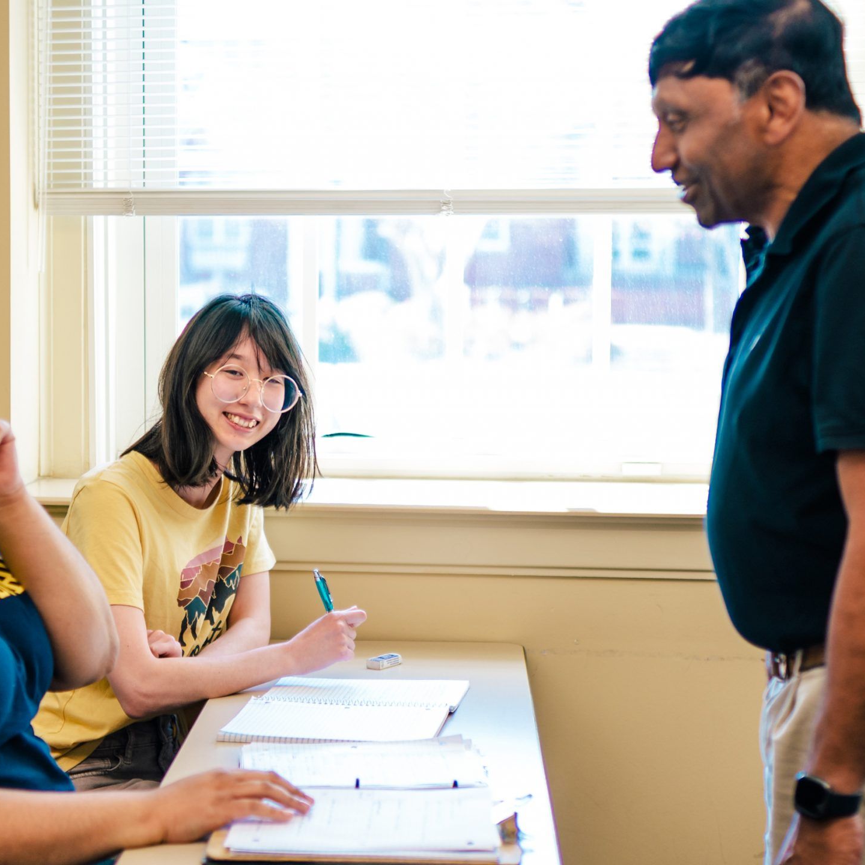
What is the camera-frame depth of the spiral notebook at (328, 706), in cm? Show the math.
Edge pixels: (241, 710), (456, 709)
Physical size parallel to the image plane ≈ 33.9 cm
Apparent size = √((456 − 241)² + (710 − 709)²) = 215 px
Focal length ≈ 1130 px
Distance = focal length × physical size ÷ apparent size = 1130 × 33.9 ÷ 215 = 178.2 cm
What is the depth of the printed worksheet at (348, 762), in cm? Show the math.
Edge pixels: (239, 762), (482, 762)
Physical size parallel to the image plane ≈ 31.6 cm
Apparent size = 482 − 239 = 243 px
Distance = focal length × physical size ÷ apparent size = 1130 × 31.6 ÷ 243 = 146.9 cm
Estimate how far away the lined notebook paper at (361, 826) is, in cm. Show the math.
Edge pixels: (230, 827), (495, 824)
Physical size parallel to the image plane ≈ 29.4 cm
Apparent size = √((495 − 230)² + (827 − 824)²) = 265 px
Distance = focal length × physical size ÷ apparent size = 1130 × 29.4 ÷ 265 = 125.4 cm
